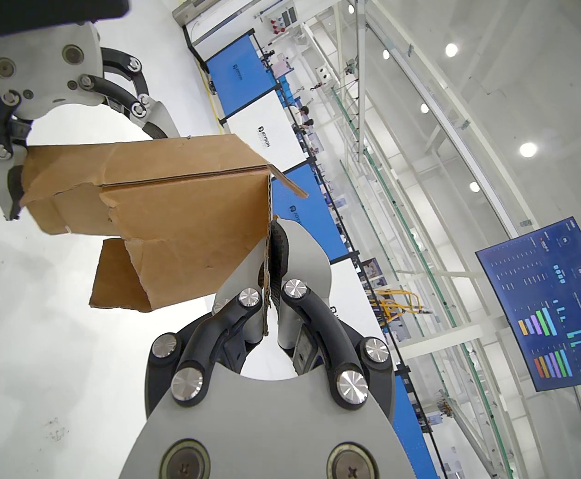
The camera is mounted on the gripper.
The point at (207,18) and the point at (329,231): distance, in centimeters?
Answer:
389.5
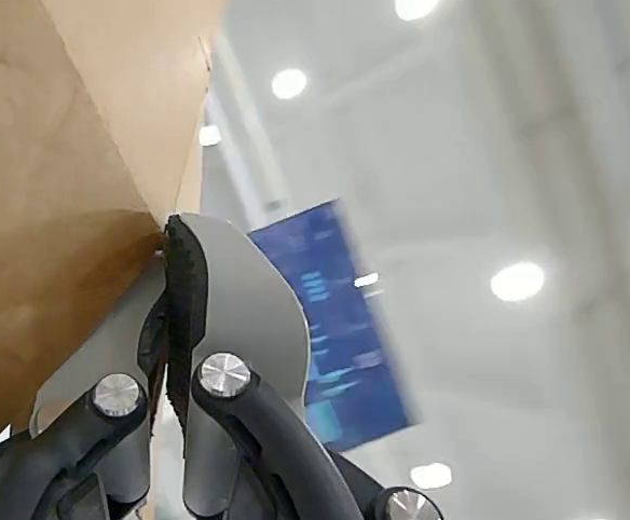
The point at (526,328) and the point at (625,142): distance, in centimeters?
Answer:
148.7
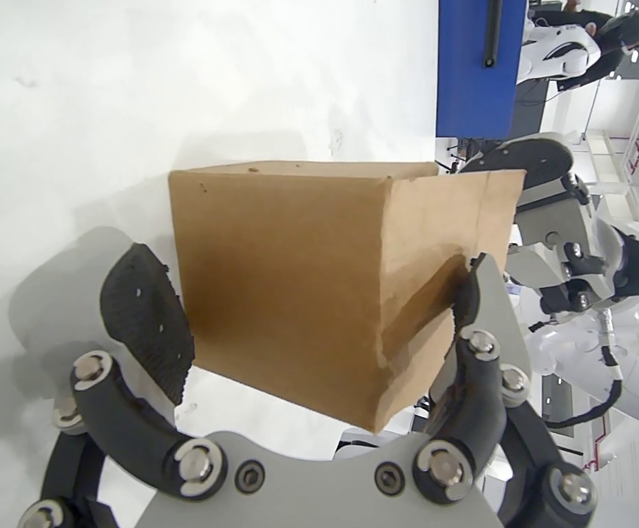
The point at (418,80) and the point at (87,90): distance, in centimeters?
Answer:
43.7
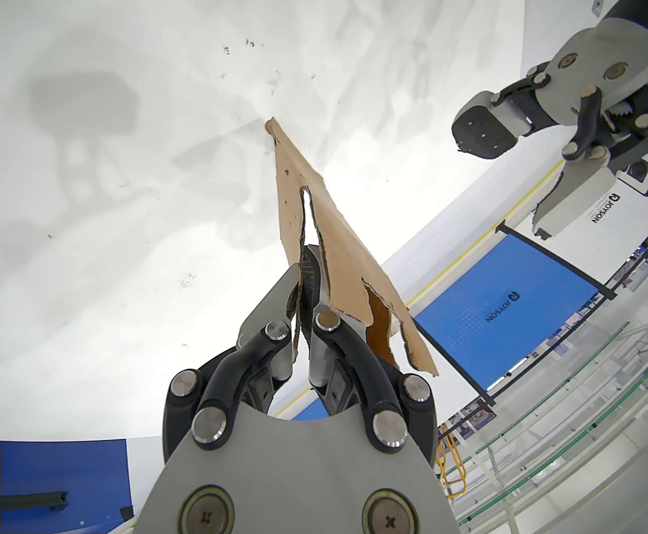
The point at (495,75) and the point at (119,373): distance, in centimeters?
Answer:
71.3
